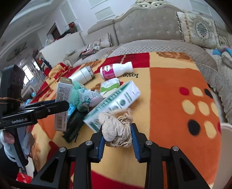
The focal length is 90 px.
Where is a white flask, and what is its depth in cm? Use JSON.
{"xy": [83, 76], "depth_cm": 32.2}
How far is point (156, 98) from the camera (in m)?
0.184
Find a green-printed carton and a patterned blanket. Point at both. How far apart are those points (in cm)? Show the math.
Green-printed carton: pixel (116, 102), depth ≈ 15.6 cm
Patterned blanket: pixel (173, 94), depth ≈ 17.3 cm
Gap across the image ≈ 13.2 cm
Depth gap = 17.3 − 15.6 = 1.7 cm
Total distance = √(gap across the image² + depth gap²) = √(13.2² + 1.7²) = 13.3 cm
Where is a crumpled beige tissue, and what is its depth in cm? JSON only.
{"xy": [117, 130], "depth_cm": 9.3}
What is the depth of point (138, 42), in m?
0.994
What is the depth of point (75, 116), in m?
0.215
